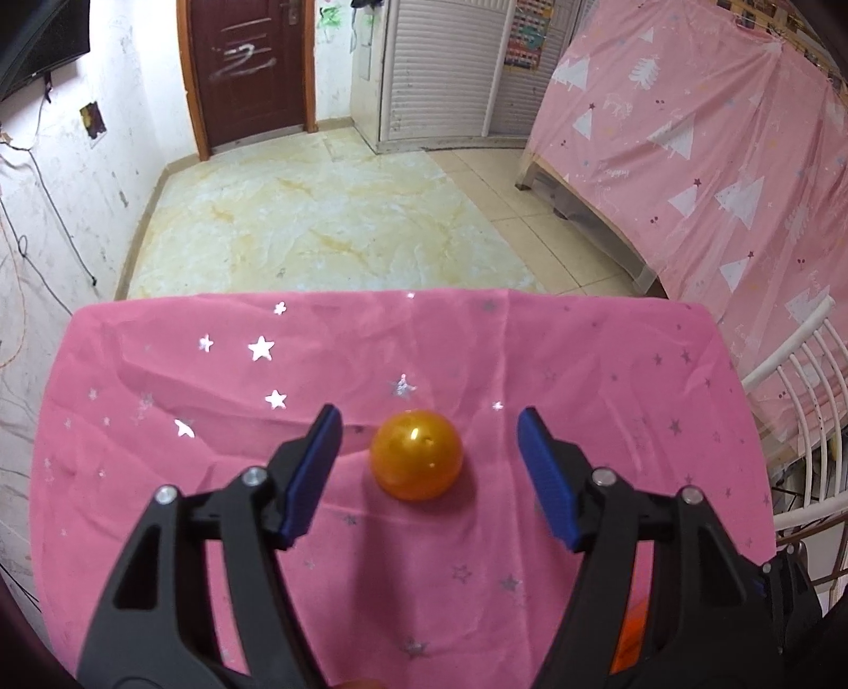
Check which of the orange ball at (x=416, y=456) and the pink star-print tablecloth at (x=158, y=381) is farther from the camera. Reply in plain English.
In terms of distance to the camera, between the orange ball at (x=416, y=456) and the pink star-print tablecloth at (x=158, y=381) the larger belongs to the pink star-print tablecloth.
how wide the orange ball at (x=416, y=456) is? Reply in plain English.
Side to side, the width of the orange ball at (x=416, y=456) is about 39 millimeters.
